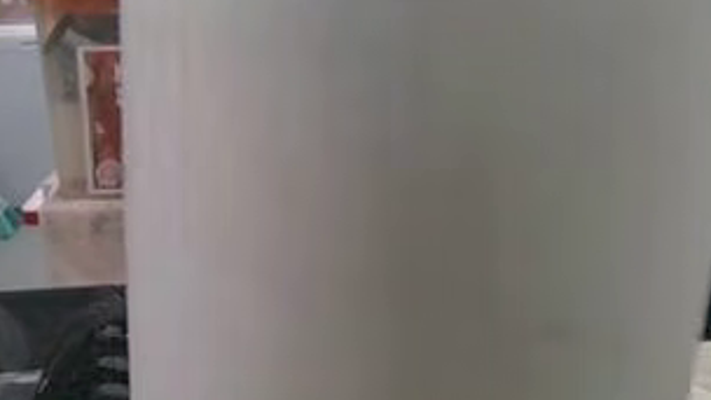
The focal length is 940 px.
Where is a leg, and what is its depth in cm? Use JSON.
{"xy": [431, 185], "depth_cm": 5.5}
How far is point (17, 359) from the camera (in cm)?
67.3
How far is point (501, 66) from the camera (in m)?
0.053
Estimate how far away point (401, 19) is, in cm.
5.2
